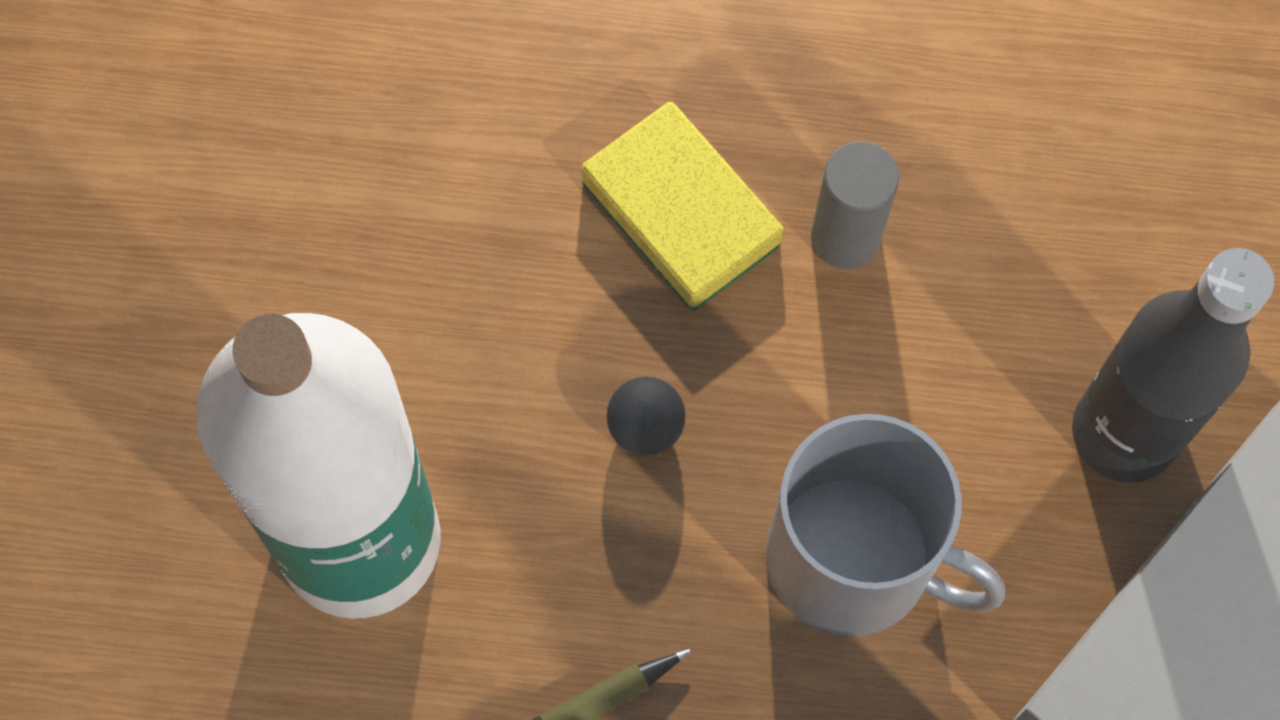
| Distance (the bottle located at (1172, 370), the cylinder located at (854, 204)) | 195 mm |
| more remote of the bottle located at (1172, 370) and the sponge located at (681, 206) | the sponge |
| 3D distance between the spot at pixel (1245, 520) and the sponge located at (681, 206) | 346 mm |
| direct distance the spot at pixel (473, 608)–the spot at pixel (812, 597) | 186 mm |
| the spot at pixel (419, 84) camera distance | 1249 mm |
